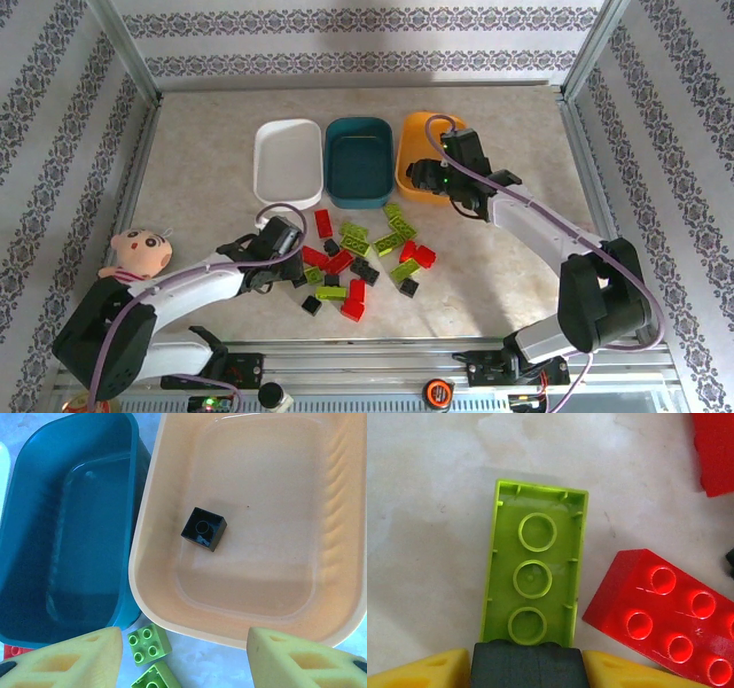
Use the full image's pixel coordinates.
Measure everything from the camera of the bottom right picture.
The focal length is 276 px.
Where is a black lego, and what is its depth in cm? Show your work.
Location: (528, 683)
Edges: (470, 684), (588, 684)
Size in the image = 588 − 470 = 118 px
Physical size ≈ 3.1 cm
Depth = focal length × physical size / size in the image = 276 × 3.1 / 118 = 7.3 cm
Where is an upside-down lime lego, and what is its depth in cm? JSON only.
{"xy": [534, 568], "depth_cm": 9.6}
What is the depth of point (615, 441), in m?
0.11
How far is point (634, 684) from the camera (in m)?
0.07
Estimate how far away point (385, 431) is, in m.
0.10
